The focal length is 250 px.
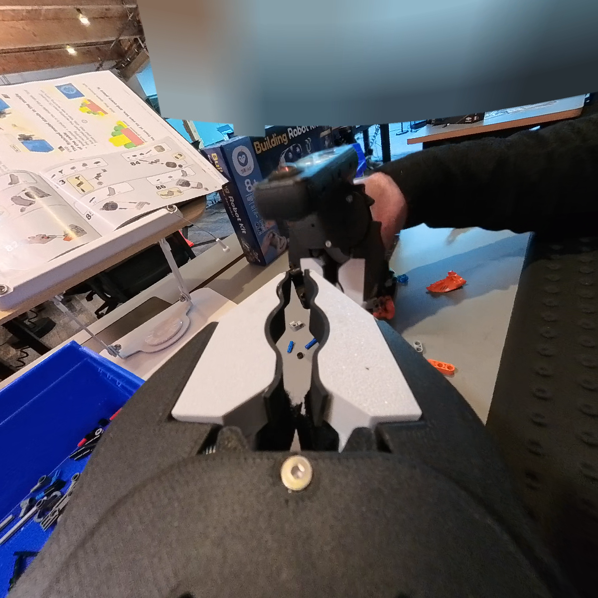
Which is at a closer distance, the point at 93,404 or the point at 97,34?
the point at 93,404

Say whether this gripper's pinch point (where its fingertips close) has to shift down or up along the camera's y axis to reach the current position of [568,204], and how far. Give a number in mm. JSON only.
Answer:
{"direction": "up", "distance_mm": 84}

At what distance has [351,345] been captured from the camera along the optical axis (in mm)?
84

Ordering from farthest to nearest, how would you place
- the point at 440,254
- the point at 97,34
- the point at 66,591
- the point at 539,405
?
the point at 97,34 > the point at 440,254 > the point at 539,405 > the point at 66,591

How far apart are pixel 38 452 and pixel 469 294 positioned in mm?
513

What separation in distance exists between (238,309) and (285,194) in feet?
0.279

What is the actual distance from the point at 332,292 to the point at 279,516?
0.082m

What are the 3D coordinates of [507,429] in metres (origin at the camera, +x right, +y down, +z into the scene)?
(0.147, 0.092, 0.177)

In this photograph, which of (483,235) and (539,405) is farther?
(483,235)

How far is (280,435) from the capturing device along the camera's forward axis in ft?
0.751

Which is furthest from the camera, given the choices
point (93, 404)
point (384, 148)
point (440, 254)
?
point (384, 148)

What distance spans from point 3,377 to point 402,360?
2.271 meters

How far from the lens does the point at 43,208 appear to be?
0.947 feet

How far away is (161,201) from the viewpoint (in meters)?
0.338

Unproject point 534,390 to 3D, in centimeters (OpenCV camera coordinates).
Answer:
(17.7, 6.9, 18.8)

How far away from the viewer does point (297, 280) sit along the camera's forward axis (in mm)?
142

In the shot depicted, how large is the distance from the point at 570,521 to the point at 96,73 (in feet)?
2.415

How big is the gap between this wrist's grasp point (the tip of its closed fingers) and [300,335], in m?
0.195

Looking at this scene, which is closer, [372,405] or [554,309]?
[372,405]

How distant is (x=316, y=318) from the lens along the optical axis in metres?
0.101

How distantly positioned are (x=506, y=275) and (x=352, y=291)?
0.224 m

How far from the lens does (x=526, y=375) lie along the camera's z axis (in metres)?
0.199

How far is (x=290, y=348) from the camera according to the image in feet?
1.034

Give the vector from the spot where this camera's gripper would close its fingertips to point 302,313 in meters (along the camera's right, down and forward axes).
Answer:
(0.005, 0.037, 0.218)

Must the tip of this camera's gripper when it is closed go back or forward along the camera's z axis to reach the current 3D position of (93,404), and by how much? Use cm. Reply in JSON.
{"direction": "forward", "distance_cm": 14.7}

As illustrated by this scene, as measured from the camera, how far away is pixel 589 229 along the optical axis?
289 mm

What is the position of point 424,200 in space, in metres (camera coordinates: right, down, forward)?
(0.132, -0.103, 0.263)
